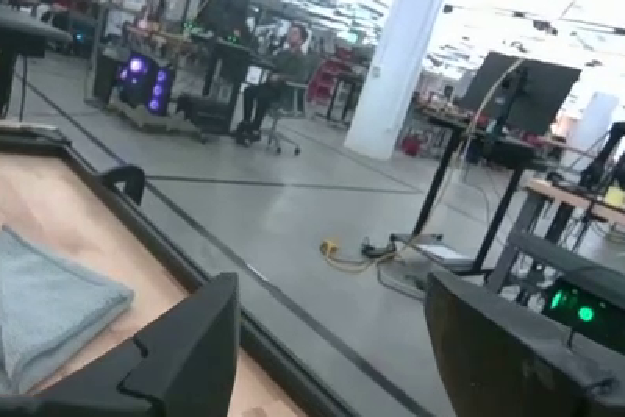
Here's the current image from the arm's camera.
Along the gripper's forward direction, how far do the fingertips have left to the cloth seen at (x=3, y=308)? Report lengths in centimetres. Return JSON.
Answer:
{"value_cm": 21.5}
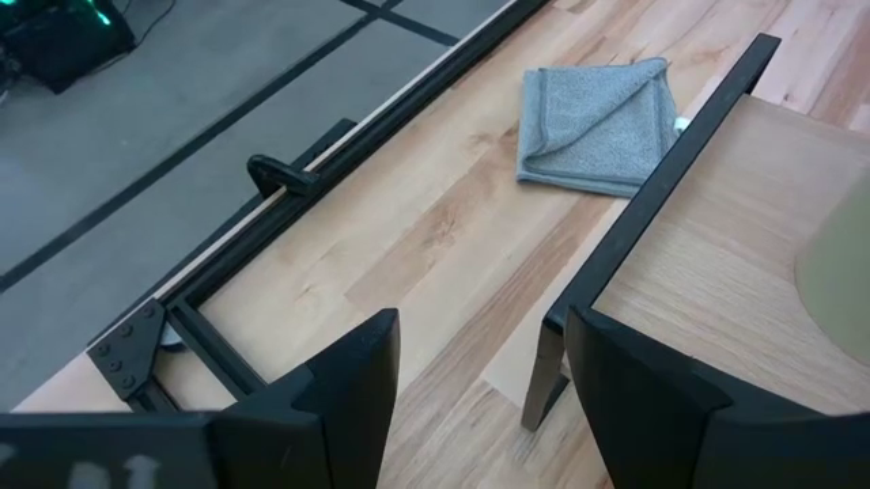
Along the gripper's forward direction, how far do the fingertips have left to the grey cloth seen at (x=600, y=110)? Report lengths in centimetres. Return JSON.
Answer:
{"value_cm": 36.1}
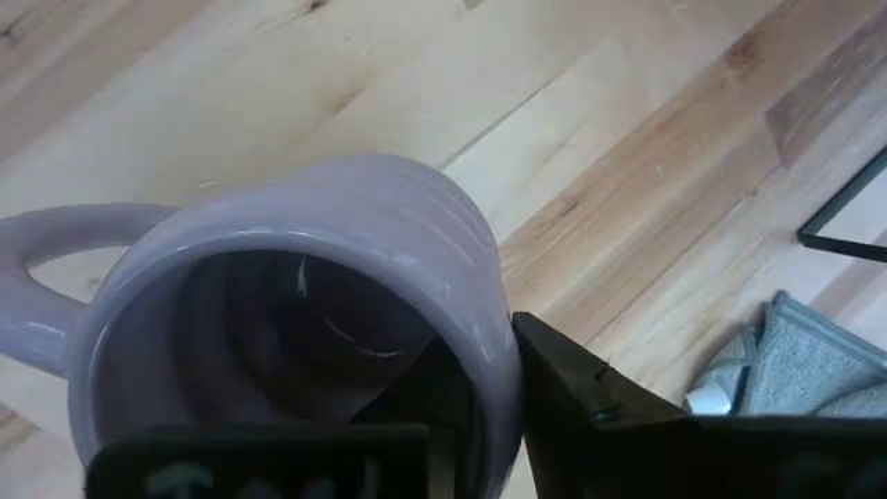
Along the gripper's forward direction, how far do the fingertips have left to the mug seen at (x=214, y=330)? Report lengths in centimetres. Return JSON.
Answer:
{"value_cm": 0.7}
